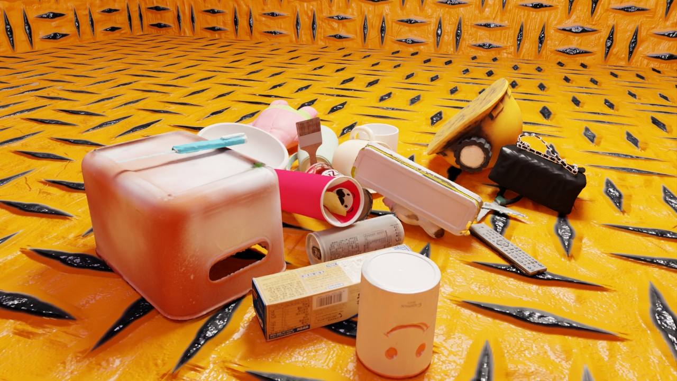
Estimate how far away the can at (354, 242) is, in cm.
68.9
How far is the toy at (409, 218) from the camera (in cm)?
79.2
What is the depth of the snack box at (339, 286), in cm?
58.3
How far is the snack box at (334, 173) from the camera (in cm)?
81.6
